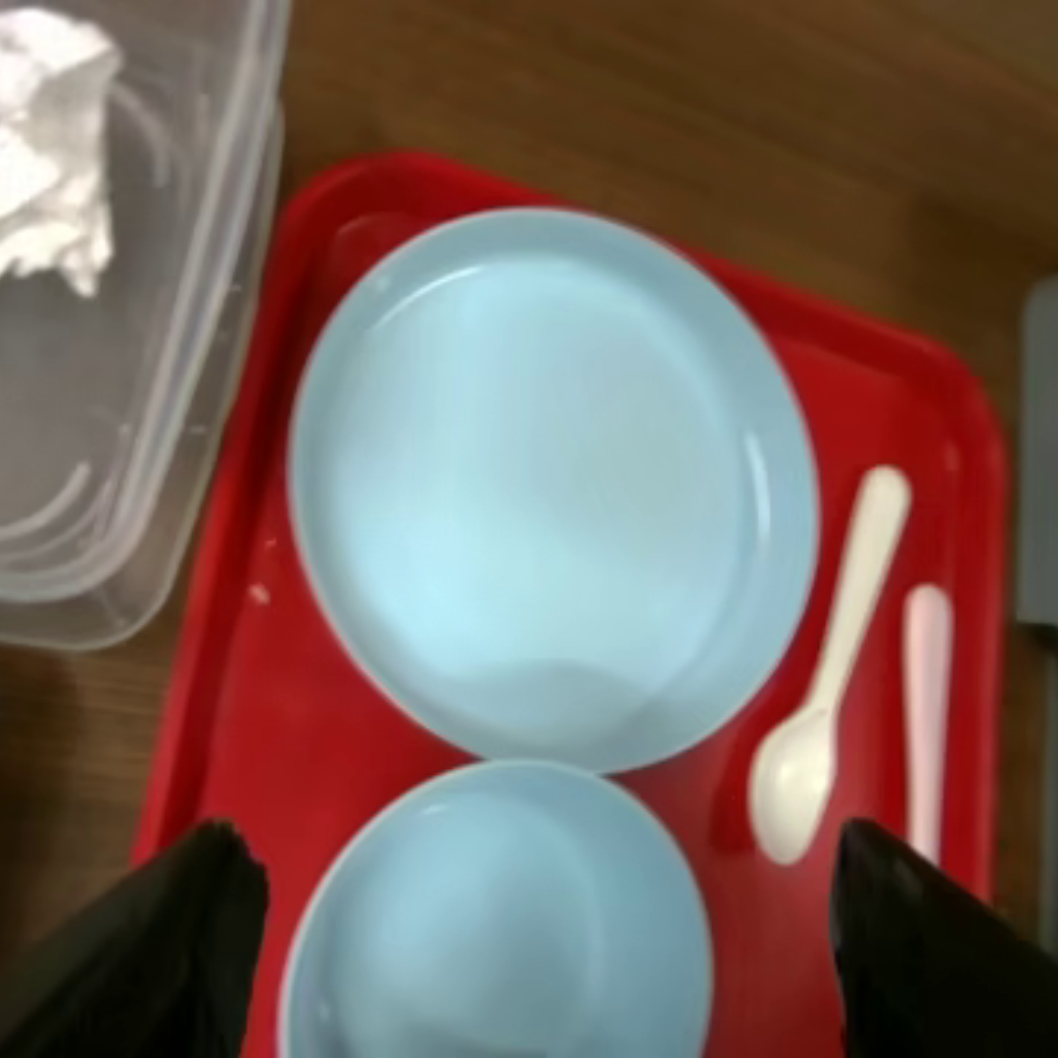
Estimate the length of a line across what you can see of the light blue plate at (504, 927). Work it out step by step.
Physical span ≈ 11.1 cm
Edges: (307, 909), (703, 909)
Span in the image = 703 − 307 = 396 px
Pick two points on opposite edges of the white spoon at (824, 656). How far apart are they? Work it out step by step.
Physical span ≈ 15.2 cm
Edges: (770, 857), (876, 469)
Span in the image = √((876 − 770)² + (857 − 469)²) = 402 px
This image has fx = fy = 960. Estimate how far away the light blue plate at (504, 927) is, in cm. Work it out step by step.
Distance from the camera = focal length × physical span ÷ span in the image = 960 × 11.1 ÷ 396 = 26.9 cm
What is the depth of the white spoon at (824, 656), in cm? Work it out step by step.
Distance from the camera = focal length × physical span ÷ span in the image = 960 × 15.2 ÷ 402 = 36.3 cm
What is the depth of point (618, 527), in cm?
33.1
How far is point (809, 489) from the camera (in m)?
0.346
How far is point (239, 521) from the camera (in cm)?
27.8
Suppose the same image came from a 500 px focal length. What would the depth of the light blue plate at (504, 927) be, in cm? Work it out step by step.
Distance from the camera = focal length × physical span ÷ span in the image = 500 × 11.1 ÷ 396 = 14.0 cm
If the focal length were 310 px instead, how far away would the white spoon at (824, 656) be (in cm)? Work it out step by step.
Distance from the camera = focal length × physical span ÷ span in the image = 310 × 15.2 ÷ 402 = 11.7 cm
